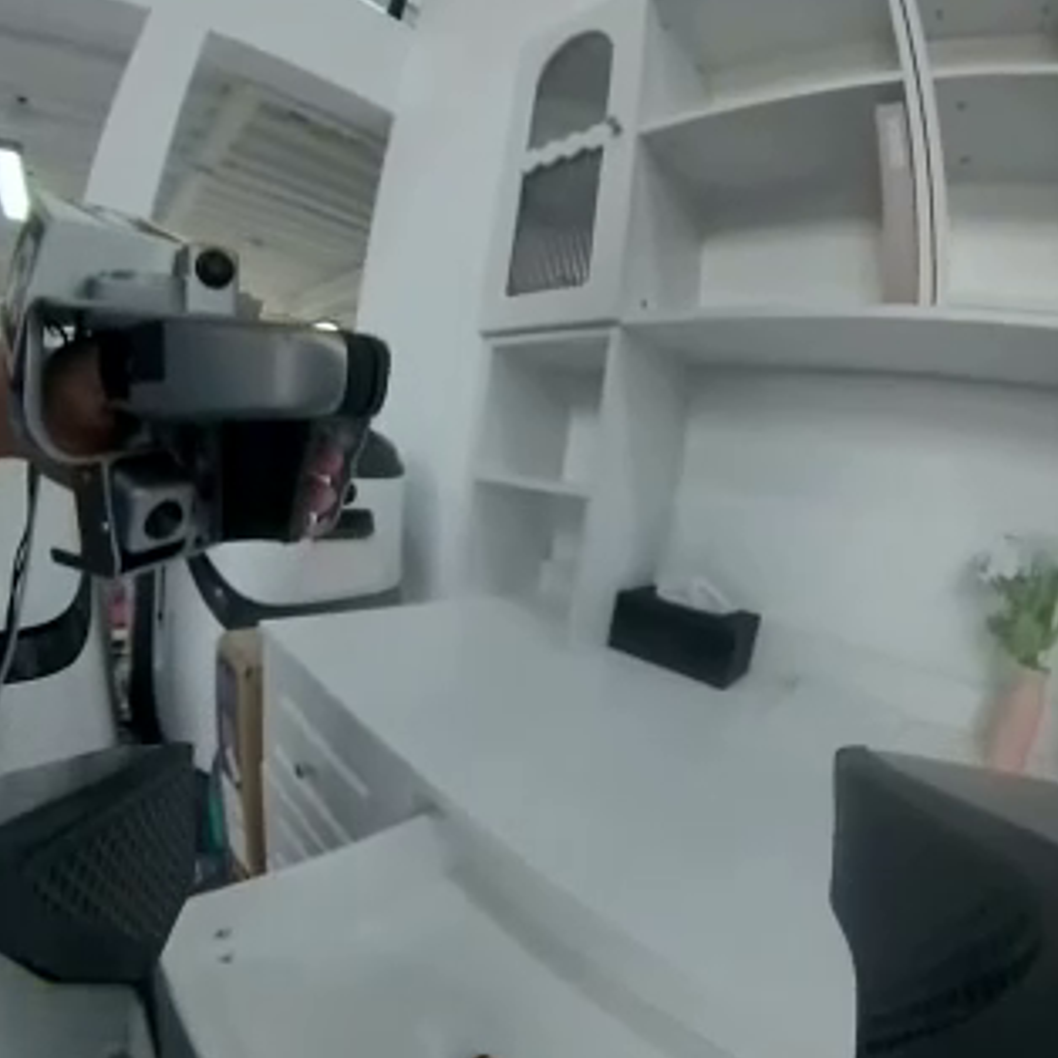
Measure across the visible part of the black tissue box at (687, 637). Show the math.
Physical span ≈ 20.9 cm
Edge pixels: (614, 619), (748, 653)
Span in the image = sqrt((748 - 614)^2 + (653 - 619)^2) = 138 px
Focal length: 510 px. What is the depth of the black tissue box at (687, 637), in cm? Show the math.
Depth = focal length * physical span / span in the image = 510 * 20.9 / 138 = 77.2 cm
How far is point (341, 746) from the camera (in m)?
0.518
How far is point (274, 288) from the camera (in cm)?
408.2
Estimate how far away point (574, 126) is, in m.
0.748
